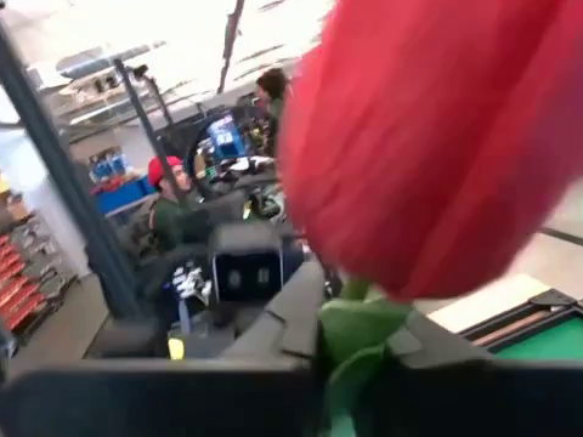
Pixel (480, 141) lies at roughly two inches from the camera.
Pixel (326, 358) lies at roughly three inches from the camera.
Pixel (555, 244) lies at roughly ninety-eight inches from the camera.
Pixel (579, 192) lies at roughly one hundred eighteen inches from the camera.
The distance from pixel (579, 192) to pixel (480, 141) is one hundred forty-three inches.
